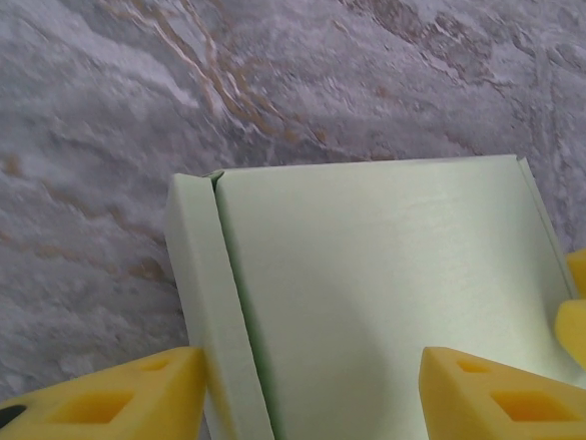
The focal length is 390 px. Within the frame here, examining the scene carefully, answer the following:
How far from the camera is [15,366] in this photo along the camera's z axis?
0.113m

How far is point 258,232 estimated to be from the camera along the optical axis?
98 millimetres

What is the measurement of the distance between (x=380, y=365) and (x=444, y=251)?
47 millimetres

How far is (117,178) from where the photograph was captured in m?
0.135

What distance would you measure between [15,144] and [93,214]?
31 millimetres

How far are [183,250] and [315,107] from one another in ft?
0.353

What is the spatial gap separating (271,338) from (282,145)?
0.095 meters

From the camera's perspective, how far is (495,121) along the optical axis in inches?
9.34

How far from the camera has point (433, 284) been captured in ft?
0.402

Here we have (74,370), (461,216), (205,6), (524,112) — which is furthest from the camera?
(524,112)

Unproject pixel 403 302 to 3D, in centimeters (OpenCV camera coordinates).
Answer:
(3.2, 2.4, 11.5)

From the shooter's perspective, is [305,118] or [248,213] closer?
[248,213]

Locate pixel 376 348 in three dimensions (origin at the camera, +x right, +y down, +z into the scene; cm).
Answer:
(2.3, 3.5, 10.5)

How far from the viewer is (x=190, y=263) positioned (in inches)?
3.48

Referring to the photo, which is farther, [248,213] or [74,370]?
[74,370]

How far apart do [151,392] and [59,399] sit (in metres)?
0.015

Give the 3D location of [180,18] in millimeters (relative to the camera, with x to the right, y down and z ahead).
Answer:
(-45, -81, 158)

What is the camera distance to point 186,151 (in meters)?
0.148

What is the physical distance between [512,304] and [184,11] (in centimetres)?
17.0

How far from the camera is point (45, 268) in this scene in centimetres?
12.1

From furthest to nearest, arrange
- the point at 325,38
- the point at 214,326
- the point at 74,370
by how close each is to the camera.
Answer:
the point at 325,38 > the point at 74,370 > the point at 214,326

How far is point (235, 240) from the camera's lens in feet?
0.309

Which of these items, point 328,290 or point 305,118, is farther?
point 305,118
